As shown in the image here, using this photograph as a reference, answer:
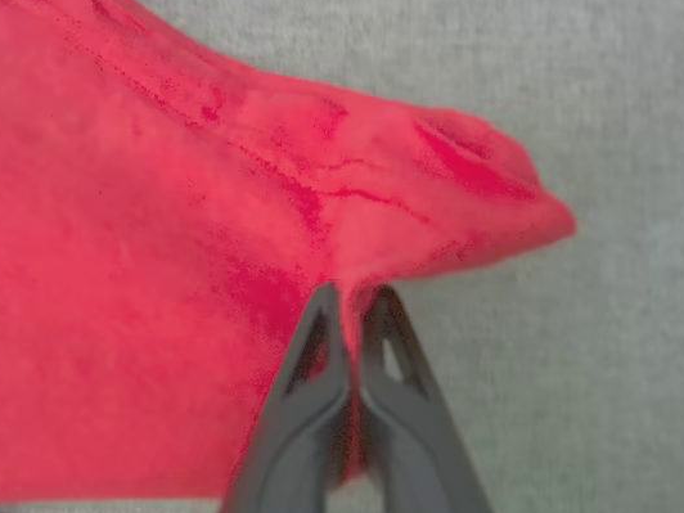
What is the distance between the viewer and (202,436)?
0.499 feet

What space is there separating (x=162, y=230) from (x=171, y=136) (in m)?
0.024

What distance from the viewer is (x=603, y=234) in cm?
15.5

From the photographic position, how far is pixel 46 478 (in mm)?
158

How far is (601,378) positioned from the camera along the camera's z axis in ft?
0.495

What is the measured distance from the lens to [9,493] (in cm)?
15.9

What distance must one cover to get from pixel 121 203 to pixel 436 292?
82 mm

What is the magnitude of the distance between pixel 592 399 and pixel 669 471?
25mm

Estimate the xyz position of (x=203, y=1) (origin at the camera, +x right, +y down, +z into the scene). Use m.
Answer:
(-0.037, -0.069, 0.171)

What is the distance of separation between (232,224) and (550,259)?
0.079 metres

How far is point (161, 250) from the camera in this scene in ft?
0.517

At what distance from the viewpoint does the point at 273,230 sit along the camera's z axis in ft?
0.506

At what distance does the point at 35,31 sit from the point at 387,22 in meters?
0.095

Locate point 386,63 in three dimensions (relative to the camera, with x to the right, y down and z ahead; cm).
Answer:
(1.2, -5.0, 16.4)

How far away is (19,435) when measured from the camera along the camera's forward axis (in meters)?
0.158

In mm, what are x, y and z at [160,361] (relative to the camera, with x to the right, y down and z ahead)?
(-45, 26, 156)

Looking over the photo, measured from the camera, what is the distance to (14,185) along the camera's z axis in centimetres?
16.4

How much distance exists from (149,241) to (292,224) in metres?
0.037
